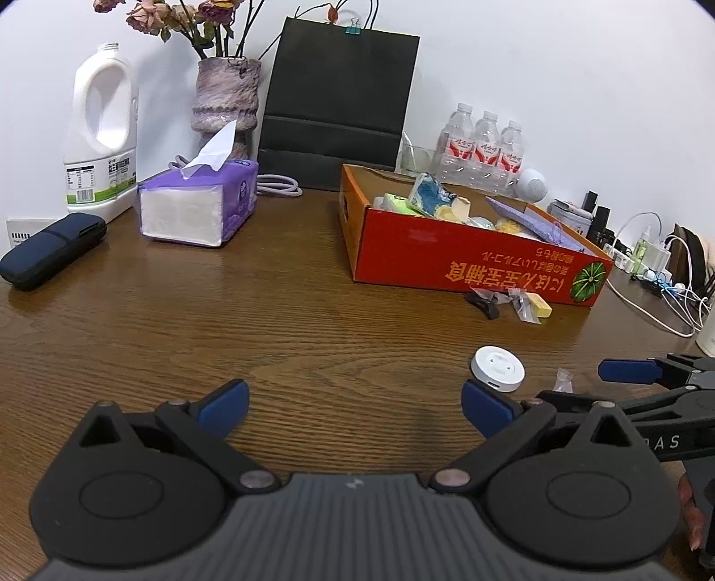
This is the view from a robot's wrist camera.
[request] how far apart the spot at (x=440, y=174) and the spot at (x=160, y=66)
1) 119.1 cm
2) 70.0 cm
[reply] 2
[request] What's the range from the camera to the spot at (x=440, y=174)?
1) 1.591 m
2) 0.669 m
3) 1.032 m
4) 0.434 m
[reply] 2
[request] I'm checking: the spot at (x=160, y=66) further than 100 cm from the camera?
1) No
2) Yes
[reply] 1
